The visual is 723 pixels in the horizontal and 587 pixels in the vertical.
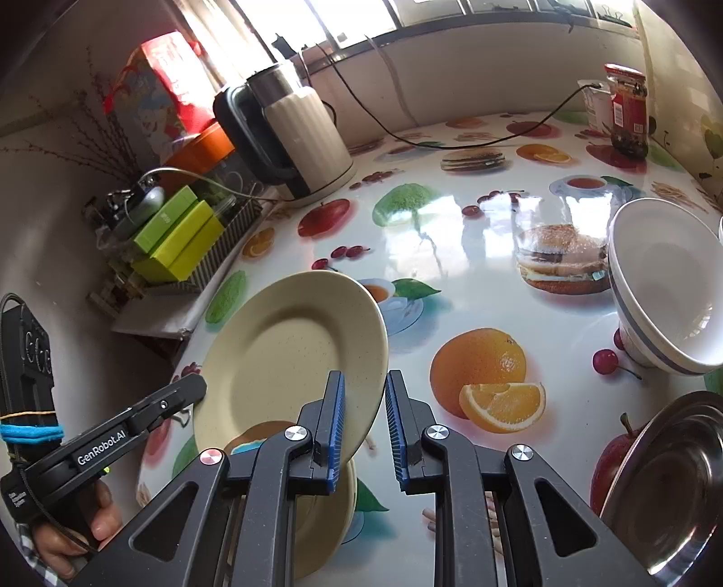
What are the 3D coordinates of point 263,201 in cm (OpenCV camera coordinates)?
(-21.4, -23.1, 55.2)

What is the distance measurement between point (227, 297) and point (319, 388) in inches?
11.06

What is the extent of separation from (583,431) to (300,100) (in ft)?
1.572

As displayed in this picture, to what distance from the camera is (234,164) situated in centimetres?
51.4

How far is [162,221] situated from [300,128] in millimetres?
298

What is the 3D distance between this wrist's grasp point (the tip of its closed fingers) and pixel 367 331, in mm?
25

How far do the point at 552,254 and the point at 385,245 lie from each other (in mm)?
164

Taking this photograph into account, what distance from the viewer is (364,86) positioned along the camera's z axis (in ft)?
1.436

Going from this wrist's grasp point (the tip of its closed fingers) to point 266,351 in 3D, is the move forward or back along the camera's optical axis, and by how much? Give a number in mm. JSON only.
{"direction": "forward", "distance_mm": 41}

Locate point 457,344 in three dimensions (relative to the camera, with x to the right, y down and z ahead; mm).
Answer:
(67, 26, 183)

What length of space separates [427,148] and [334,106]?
25.5 cm

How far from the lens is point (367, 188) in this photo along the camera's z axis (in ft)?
1.241

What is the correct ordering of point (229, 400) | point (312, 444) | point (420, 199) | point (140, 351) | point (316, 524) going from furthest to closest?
1. point (140, 351)
2. point (420, 199)
3. point (229, 400)
4. point (316, 524)
5. point (312, 444)

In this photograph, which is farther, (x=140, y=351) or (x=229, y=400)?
(x=140, y=351)

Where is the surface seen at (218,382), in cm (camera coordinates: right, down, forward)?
(-9.8, 5.2, 17.0)

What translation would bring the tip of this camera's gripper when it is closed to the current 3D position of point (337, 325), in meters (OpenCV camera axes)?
(-0.014, -0.027, 0.021)

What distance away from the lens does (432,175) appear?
33.0cm

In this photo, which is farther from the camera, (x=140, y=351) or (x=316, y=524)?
(x=140, y=351)

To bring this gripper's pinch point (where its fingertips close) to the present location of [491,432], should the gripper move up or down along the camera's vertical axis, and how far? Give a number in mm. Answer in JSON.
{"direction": "down", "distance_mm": 37}

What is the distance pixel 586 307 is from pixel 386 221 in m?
0.225

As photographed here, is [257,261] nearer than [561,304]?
No

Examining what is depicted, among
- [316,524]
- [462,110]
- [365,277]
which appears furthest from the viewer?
[462,110]

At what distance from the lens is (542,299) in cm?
17.2

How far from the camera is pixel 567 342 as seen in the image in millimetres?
146

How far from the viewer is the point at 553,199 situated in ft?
0.726

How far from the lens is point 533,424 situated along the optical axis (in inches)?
5.08

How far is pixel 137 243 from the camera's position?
36.6 centimetres
